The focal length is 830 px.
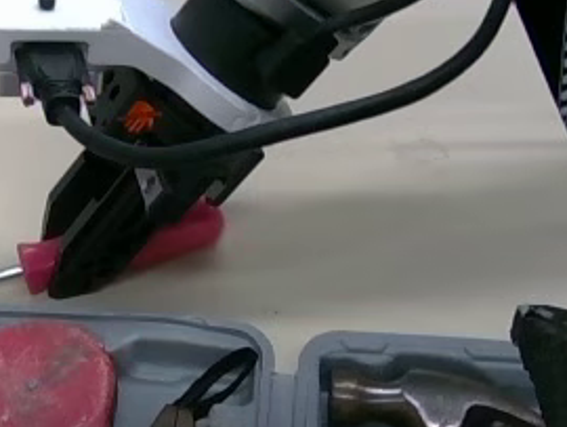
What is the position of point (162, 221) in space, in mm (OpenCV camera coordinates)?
(-46, 3, 308)

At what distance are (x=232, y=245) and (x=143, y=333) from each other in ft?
0.210

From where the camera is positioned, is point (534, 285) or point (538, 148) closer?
point (534, 285)

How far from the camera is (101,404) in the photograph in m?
0.264

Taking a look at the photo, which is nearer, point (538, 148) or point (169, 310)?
point (169, 310)

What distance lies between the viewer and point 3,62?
0.253 meters

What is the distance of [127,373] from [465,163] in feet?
0.590

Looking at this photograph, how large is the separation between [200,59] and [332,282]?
10.2cm

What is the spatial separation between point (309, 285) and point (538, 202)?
107mm

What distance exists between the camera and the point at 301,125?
25.2cm

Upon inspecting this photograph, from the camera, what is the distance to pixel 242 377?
10.95 inches

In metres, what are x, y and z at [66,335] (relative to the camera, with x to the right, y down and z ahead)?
(-0.076, 0.043, 0.283)

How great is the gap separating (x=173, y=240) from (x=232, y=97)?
0.246 ft

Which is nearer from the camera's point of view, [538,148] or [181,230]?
[181,230]

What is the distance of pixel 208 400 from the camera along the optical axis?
0.901ft

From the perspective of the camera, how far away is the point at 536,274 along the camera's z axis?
1.082 feet

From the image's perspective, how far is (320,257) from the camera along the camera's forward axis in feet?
1.095

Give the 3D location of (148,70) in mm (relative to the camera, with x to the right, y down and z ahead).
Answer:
(-44, -46, 268)

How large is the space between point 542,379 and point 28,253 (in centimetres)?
25.9

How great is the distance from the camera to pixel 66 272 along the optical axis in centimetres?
31.4

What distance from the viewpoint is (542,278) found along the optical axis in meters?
0.328
